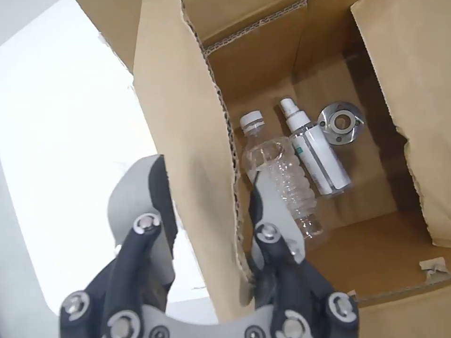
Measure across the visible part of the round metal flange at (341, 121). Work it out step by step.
Real size ≈ 5.7 cm
Endpoints: (331, 103), (353, 141)
Apparent size = √((353 - 331)² + (141 - 103)²) = 44 px
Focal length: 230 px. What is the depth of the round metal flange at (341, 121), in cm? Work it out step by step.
Distance from the camera = focal length × real size / apparent size = 230 × 5.7 / 44 = 29.8 cm
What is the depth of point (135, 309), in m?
0.06
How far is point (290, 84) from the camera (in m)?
0.31
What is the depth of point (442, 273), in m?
0.15
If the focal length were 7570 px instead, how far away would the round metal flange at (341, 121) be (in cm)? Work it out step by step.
Distance from the camera = focal length × real size / apparent size = 7570 × 5.7 / 44 = 980.7 cm
